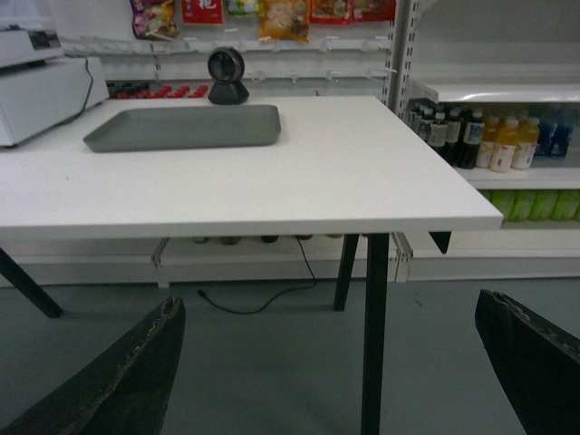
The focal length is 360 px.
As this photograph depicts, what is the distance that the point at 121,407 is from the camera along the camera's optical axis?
7.1cm

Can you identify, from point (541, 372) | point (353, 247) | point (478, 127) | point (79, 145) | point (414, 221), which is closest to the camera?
point (541, 372)

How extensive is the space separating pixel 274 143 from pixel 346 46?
2.858 ft

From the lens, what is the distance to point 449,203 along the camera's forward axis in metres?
0.474

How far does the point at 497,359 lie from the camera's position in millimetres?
91

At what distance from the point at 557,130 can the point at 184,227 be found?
1.540 meters

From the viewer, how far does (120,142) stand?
0.644 metres

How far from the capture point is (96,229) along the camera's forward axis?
0.429m

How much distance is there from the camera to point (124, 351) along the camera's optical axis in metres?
0.077

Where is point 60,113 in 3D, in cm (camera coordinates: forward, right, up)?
(76.0, -49.3, 23.1)

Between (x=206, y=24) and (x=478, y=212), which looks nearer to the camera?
(x=478, y=212)

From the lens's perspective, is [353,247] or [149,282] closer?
[353,247]

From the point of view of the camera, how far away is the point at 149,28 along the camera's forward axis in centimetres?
127.2

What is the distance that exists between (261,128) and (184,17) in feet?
2.653

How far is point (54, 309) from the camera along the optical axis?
1.292 m

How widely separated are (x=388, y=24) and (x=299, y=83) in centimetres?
38.5

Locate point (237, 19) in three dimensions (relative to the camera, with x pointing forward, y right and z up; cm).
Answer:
(130.2, -20.8, 73.4)
